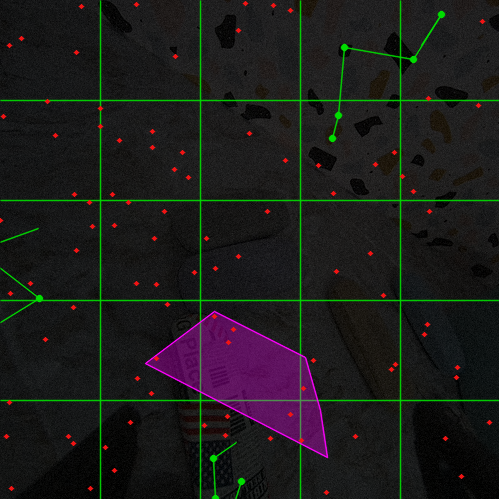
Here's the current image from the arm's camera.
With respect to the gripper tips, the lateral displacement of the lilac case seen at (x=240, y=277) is 1.4 inches left.
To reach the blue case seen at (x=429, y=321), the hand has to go right.
